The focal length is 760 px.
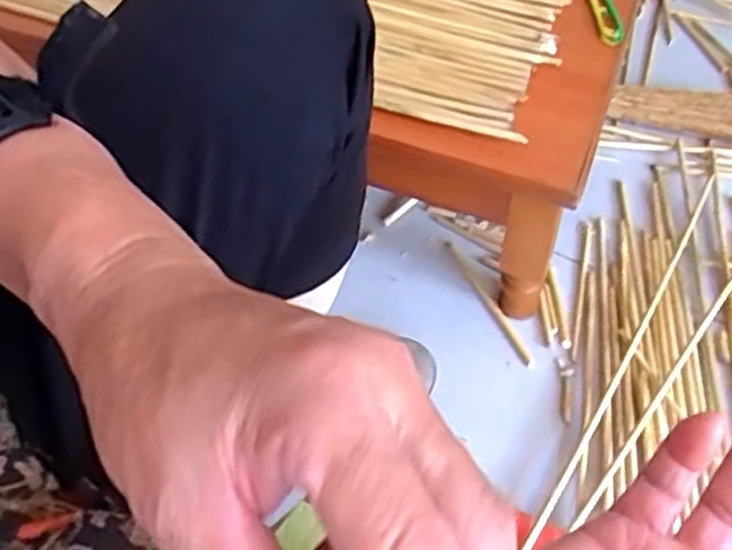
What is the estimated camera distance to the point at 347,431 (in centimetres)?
18.6

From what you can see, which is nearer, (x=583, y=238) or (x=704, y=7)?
(x=583, y=238)

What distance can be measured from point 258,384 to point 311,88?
0.21m

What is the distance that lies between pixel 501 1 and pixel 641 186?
1.030ft

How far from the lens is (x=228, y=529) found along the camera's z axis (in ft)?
0.67

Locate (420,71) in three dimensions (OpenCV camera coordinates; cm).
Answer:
(4.7, -17.7, 64.9)

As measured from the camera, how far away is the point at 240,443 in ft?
0.66

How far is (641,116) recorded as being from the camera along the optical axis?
0.93 m

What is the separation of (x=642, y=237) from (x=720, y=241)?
0.09 metres

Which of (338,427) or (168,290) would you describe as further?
(168,290)

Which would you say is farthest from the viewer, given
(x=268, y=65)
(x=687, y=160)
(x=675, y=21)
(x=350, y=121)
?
(x=675, y=21)

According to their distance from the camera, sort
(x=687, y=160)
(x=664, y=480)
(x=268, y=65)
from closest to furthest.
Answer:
(x=664, y=480)
(x=268, y=65)
(x=687, y=160)

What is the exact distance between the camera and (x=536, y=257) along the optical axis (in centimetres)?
67.9

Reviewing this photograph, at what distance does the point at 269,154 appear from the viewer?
38.3cm

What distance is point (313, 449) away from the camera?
0.19m

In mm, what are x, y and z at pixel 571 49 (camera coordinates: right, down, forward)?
(191, -211, 676)

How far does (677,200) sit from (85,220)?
77.1 cm

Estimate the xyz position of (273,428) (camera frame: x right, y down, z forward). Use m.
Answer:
(-0.020, 0.035, 0.191)

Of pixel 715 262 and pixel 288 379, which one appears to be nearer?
pixel 288 379

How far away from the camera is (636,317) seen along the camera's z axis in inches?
30.48

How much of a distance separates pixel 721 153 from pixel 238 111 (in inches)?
29.23

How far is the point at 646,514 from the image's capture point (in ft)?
0.89

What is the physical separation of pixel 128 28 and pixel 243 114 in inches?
2.45
